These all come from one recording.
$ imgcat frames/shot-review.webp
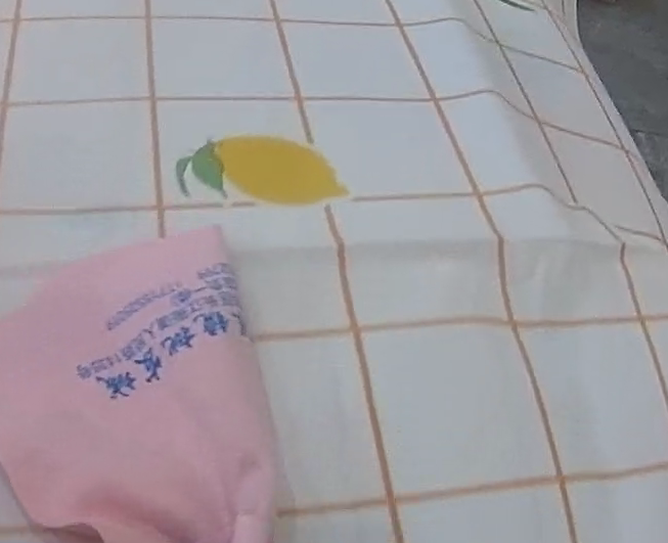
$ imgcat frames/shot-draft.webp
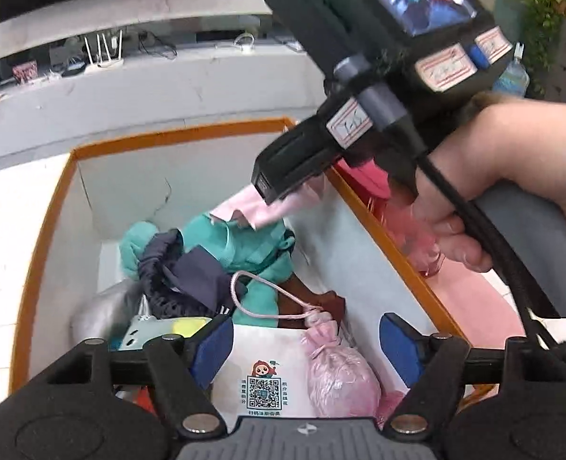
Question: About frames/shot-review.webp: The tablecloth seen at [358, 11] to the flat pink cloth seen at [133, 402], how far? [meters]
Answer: Approx. 0.204m

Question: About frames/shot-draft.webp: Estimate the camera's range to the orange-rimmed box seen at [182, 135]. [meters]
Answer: Approx. 0.306m

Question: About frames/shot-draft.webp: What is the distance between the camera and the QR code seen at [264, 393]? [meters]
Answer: Approx. 0.198m

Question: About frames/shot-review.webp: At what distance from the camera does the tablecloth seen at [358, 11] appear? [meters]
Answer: Approx. 0.295m

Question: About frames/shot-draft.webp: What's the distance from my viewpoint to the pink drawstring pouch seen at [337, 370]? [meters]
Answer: Approx. 0.200m

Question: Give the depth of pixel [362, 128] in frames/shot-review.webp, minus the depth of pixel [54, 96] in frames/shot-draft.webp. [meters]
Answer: -1.064m

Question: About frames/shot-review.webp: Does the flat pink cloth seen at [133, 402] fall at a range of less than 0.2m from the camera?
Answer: Yes

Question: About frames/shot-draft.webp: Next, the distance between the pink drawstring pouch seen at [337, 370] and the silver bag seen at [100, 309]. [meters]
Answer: Approx. 0.163m

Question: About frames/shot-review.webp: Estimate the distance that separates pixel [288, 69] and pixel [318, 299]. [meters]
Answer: Approx. 0.098m

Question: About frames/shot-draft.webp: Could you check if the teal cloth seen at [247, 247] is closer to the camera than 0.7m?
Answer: Yes

